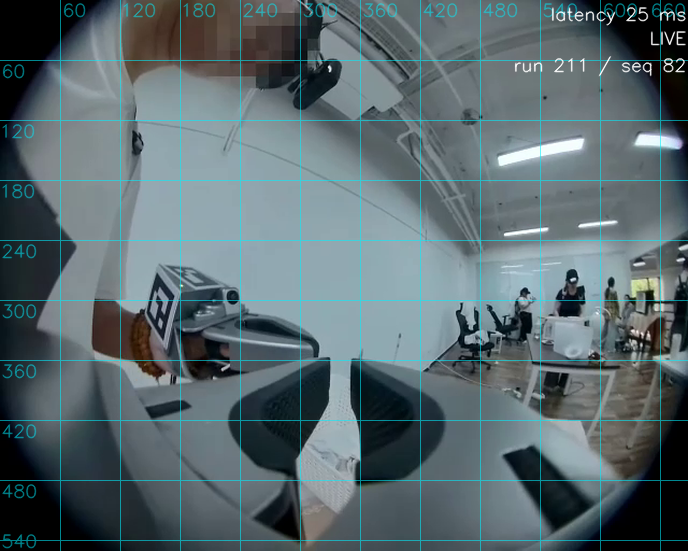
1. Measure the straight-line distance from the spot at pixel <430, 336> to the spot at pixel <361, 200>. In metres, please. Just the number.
2.04
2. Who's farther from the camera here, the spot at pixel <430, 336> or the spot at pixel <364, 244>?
spot at pixel <430, 336>
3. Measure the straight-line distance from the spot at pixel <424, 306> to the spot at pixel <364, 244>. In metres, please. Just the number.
1.26
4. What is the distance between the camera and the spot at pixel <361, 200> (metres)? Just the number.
1.46
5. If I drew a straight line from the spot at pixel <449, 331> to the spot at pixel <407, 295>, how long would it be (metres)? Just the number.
1.68
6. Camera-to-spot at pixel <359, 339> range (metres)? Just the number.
1.31
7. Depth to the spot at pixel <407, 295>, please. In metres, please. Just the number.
1.78
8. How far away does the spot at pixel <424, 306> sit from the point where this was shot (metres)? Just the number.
2.01
